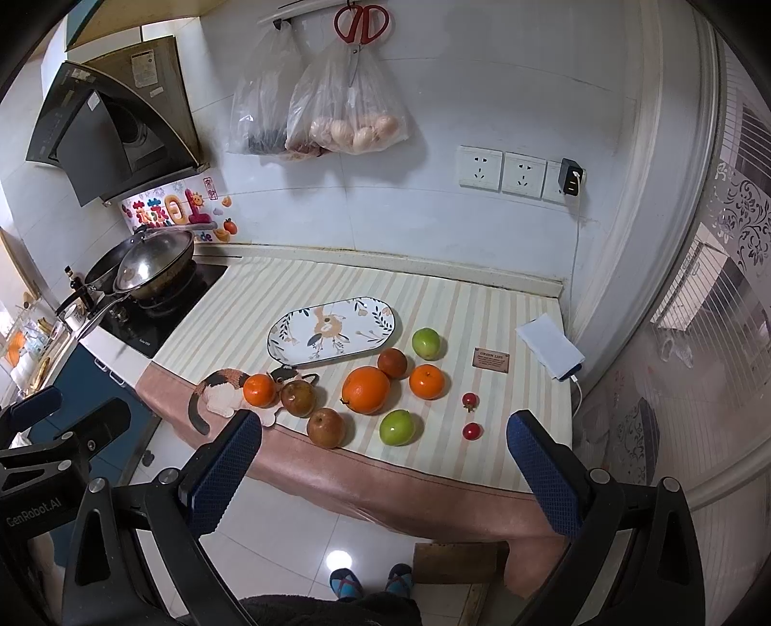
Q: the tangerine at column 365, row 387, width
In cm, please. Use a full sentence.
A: The real-world width of the tangerine at column 365, row 387 is close to 7.4 cm.
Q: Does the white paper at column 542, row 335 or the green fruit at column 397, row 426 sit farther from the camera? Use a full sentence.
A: Of the white paper at column 542, row 335 and the green fruit at column 397, row 426, the more remote from the camera is the white paper.
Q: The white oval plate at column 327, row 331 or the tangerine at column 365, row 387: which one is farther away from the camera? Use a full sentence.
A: Out of the white oval plate at column 327, row 331 and the tangerine at column 365, row 387, the one further from the camera is the white oval plate.
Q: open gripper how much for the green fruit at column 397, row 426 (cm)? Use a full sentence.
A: The real width of the green fruit at column 397, row 426 is roughly 5.6 cm.
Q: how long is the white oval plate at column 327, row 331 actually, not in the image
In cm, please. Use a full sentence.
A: The real-world length of the white oval plate at column 327, row 331 comes to approximately 28.3 cm.
